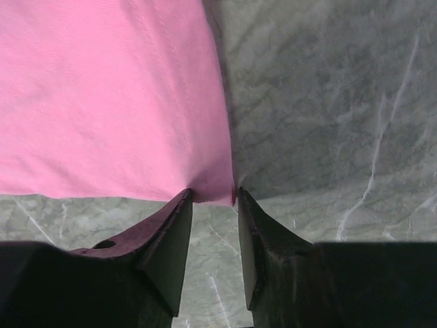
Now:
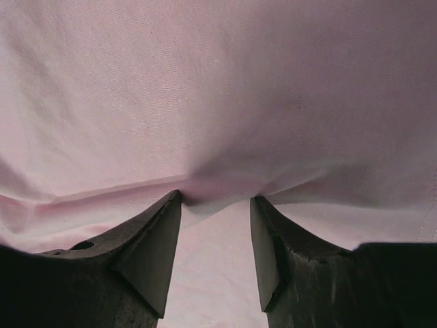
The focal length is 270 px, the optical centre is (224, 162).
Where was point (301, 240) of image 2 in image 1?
on the gripper
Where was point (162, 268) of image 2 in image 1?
on the gripper
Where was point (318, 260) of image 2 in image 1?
on the gripper
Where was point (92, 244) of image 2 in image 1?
on the gripper
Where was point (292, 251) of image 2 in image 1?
on the gripper
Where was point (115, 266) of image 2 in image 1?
on the gripper
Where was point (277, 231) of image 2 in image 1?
on the gripper
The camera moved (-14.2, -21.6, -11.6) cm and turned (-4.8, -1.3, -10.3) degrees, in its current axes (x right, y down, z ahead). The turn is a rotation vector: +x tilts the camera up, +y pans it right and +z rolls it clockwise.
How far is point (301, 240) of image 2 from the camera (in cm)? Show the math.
In image 1: it moves with the camera, so can't triangulate
Estimated depth ≈ 8.0 cm
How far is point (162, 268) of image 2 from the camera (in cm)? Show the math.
In image 1: it moves with the camera, so can't triangulate
Estimated depth ≈ 10.7 cm
